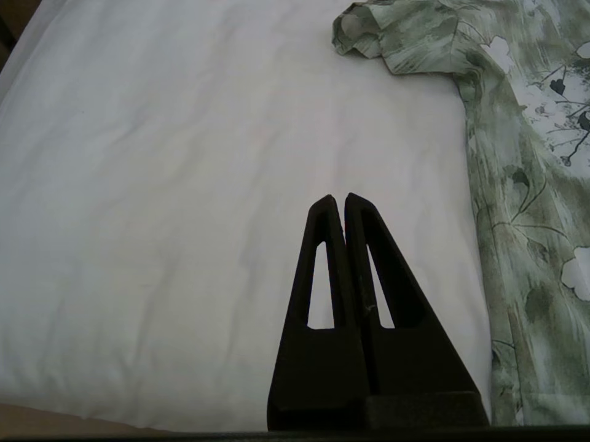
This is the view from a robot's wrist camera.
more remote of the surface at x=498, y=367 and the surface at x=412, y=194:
the surface at x=412, y=194
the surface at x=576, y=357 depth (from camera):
0.264 metres
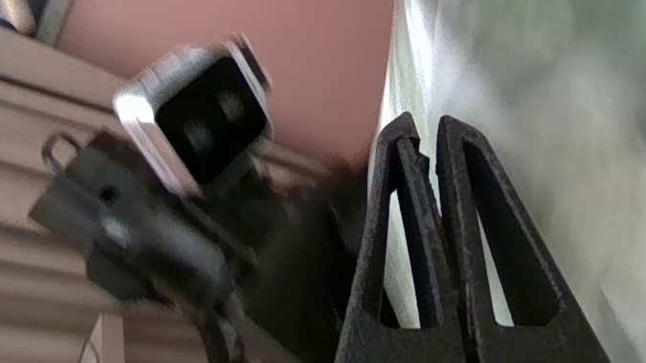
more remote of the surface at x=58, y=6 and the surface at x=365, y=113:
the surface at x=365, y=113
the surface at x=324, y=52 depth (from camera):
1.530 metres
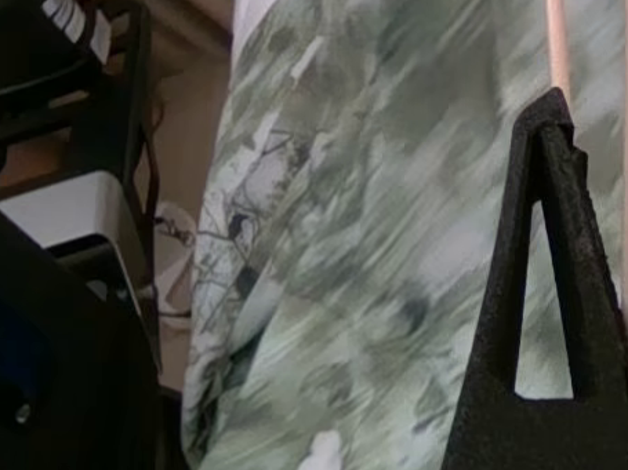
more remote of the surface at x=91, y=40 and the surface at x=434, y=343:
the surface at x=91, y=40
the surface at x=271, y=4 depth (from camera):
0.602 metres
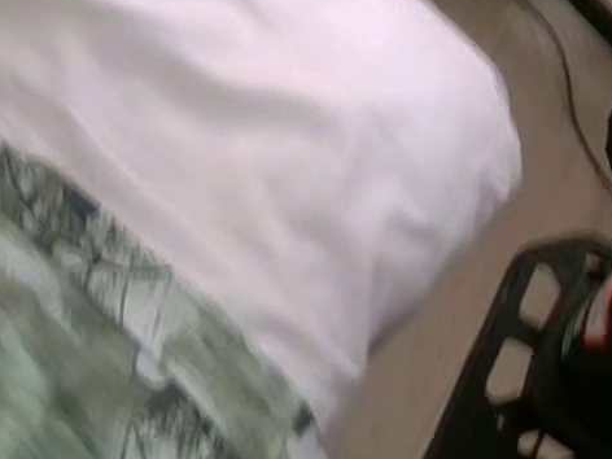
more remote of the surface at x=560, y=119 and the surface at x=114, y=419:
the surface at x=560, y=119
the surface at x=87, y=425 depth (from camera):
0.360 metres
